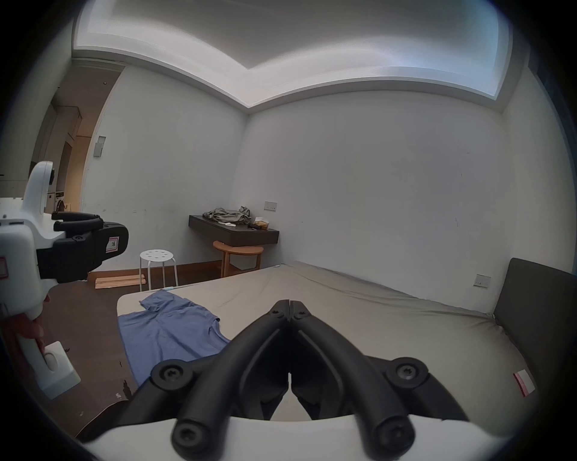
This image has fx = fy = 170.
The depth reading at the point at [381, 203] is 1.25 m.
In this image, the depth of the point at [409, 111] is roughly 1.03 m.
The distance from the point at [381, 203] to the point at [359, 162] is 0.41 m.
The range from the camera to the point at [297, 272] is 1.35 m.
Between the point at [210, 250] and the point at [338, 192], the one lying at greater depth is the point at [210, 250].
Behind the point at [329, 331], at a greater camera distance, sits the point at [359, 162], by 1.27 m.
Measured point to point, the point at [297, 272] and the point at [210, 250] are 1.46 m apart.
